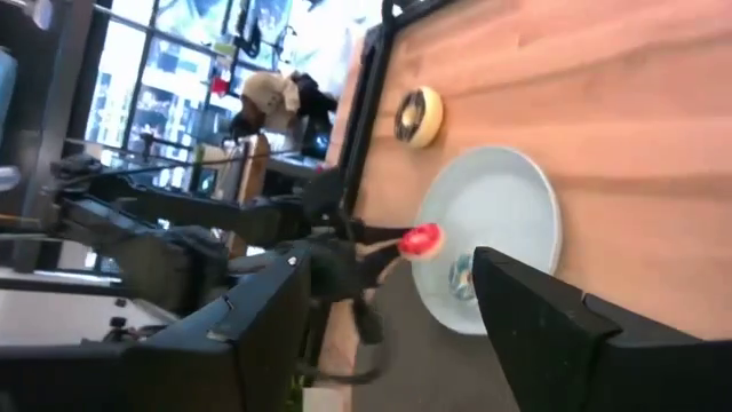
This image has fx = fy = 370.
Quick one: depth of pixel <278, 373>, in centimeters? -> roughly 7.5 centimeters
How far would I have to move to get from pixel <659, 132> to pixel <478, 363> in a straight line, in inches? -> roughly 9.6 inches
